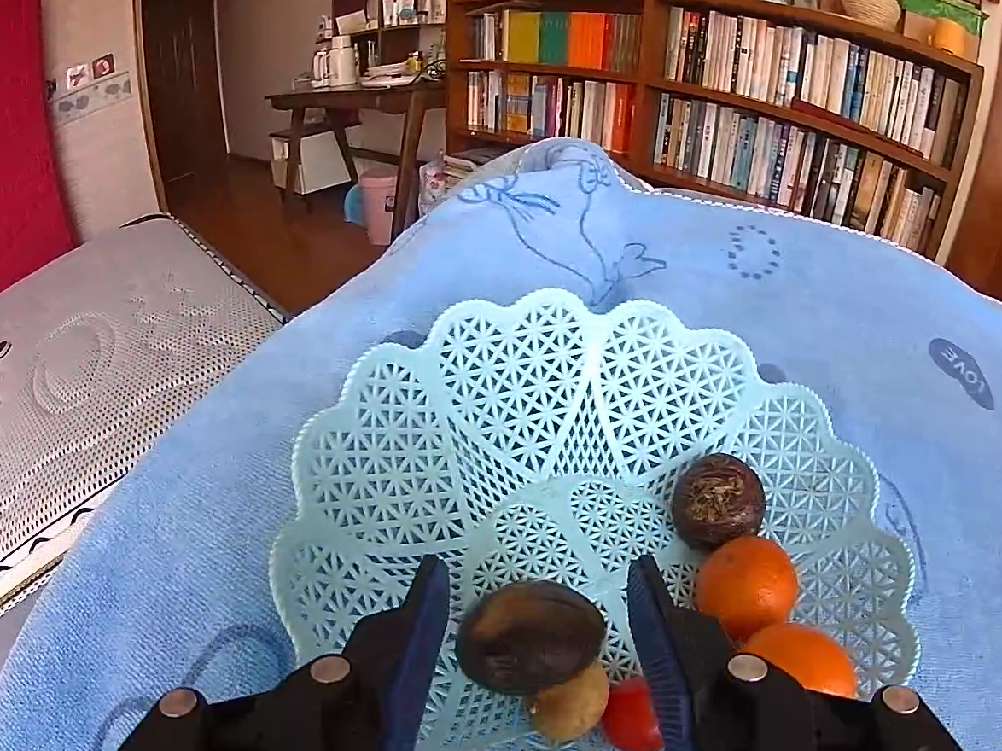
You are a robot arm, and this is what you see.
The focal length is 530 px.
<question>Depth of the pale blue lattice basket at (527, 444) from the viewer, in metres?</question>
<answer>Roughly 0.222 m from the viewpoint.</answer>
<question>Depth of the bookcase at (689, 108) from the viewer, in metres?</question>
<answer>Roughly 1.142 m from the viewpoint.</answer>
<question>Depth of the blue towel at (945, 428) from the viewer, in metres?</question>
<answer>Roughly 0.269 m from the viewpoint.</answer>
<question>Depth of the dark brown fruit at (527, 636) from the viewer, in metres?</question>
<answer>Roughly 0.133 m from the viewpoint.</answer>
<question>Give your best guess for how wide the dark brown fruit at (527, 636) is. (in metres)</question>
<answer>I'd estimate 0.041 m.</answer>
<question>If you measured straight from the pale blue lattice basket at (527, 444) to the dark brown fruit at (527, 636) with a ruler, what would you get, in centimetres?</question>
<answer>Just about 10.2 cm.</answer>
